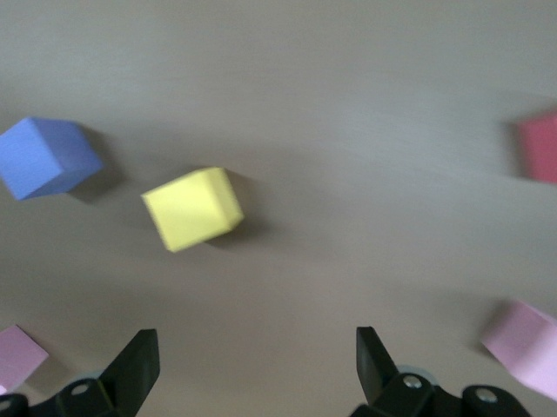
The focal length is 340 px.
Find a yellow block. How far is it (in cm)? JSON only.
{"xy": [191, 208], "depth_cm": 31.4}
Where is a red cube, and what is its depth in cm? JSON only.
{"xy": [540, 147], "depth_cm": 30.3}
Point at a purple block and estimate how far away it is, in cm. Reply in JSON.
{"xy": [48, 155], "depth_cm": 31.7}
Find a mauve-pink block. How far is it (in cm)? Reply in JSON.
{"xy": [18, 356], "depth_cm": 40.0}
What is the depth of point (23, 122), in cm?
31.3
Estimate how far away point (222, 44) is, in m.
0.34
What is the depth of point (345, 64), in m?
0.33
